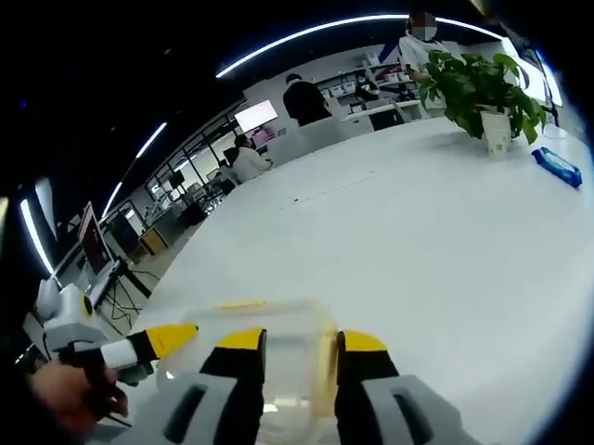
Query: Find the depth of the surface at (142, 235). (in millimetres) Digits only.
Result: 3563
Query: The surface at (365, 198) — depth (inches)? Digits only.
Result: 14.3
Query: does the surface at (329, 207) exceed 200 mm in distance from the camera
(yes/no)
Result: yes
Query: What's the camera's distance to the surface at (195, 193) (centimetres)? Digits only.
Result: 438.1
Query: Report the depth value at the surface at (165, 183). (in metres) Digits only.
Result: 4.719
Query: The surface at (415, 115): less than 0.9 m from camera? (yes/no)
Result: no
